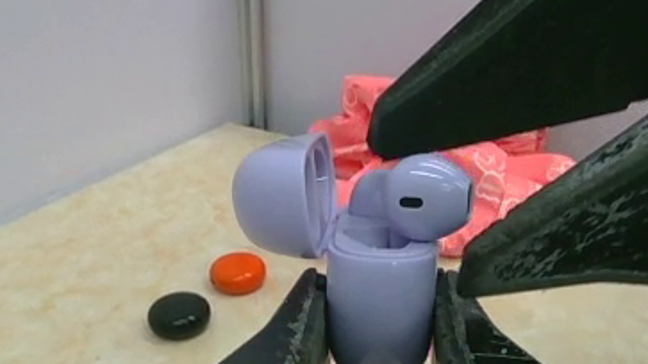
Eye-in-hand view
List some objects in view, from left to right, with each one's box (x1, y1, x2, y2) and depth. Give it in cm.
- black round object: [146, 293, 211, 341]; 54.5 cm
- orange round object: [209, 252, 266, 296]; 60.5 cm

